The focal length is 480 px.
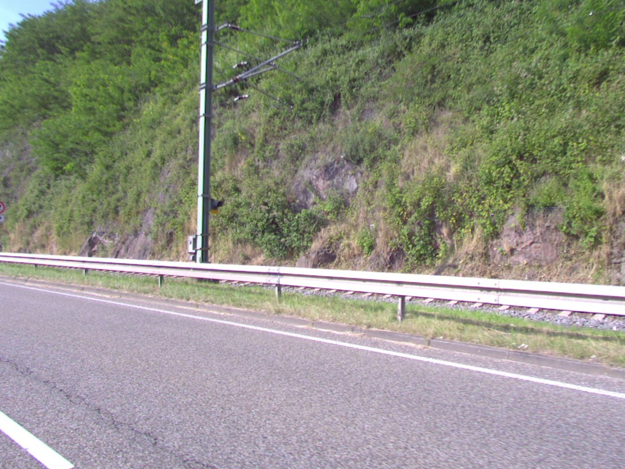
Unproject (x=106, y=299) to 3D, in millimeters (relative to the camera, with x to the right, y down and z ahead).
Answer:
(-4667, 1428, 11117)

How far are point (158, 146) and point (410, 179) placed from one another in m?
18.0

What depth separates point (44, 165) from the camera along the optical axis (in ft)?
124

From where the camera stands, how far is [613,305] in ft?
16.8

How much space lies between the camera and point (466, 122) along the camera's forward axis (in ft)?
59.8

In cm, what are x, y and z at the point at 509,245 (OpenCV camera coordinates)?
(613, 34, 1493)

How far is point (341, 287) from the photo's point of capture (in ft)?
25.2

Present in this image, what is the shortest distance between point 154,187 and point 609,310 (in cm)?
2787

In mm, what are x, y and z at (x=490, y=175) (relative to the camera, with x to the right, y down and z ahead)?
(5779, -1858, 15527)

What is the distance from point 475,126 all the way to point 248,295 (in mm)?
12085

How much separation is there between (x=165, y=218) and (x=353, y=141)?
41.8 ft

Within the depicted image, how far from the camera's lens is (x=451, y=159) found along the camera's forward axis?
1745 centimetres

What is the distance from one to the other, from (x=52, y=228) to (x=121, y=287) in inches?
1147

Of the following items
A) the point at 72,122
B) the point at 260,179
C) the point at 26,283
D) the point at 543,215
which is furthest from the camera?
the point at 72,122

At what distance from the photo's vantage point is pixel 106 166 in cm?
3332

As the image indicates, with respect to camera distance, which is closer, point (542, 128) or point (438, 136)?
point (542, 128)

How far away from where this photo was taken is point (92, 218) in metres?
32.8

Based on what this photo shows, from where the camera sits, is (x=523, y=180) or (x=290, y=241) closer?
(x=523, y=180)

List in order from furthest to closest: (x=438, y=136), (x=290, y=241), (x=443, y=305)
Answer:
(x=290, y=241)
(x=438, y=136)
(x=443, y=305)

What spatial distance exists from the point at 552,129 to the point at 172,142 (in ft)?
69.9

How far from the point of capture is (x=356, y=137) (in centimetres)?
2043

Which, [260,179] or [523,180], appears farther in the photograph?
[260,179]

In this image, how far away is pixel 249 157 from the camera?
24.4 meters
